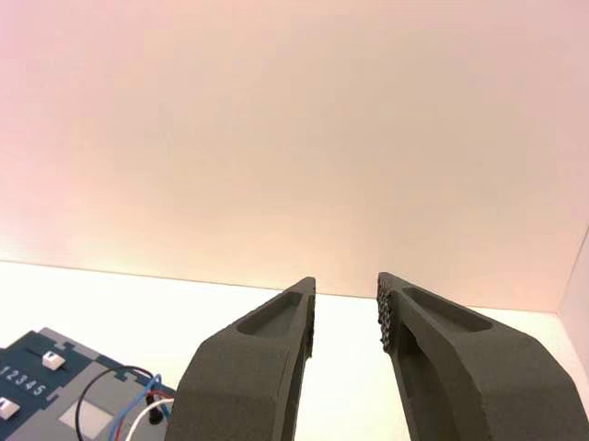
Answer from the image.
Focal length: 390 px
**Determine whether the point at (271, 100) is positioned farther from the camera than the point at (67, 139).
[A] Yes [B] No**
[B] No

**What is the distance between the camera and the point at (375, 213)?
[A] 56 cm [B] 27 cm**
[A] 56 cm

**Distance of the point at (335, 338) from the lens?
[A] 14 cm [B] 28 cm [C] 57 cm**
[C] 57 cm

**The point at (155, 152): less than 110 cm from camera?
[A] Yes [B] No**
[A] Yes

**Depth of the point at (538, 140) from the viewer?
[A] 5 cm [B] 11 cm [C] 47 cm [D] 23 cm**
[C] 47 cm

